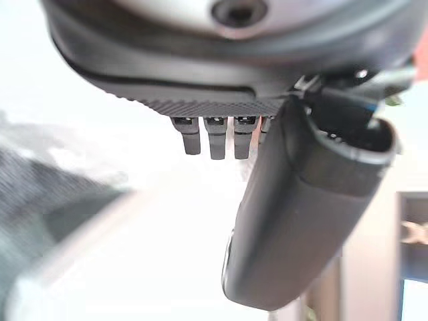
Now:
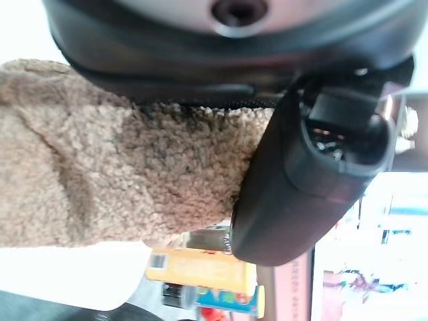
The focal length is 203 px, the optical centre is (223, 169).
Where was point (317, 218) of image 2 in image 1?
on the gripper
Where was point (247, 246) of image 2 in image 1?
on the gripper
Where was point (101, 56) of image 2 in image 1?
on the gripper
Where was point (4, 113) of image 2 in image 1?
out of view
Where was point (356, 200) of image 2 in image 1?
on the gripper
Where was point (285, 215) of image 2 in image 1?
on the gripper
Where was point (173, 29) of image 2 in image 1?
on the gripper
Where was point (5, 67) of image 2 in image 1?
out of view
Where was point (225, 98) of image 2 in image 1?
on the gripper
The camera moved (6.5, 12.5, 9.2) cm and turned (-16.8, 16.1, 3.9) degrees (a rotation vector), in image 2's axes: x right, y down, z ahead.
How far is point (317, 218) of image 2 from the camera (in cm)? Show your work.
In image 1: it moves with the camera, so can't triangulate
Estimated depth ≈ 6.2 cm
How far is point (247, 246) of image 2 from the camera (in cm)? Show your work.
In image 1: it moves with the camera, so can't triangulate
Estimated depth ≈ 7.8 cm
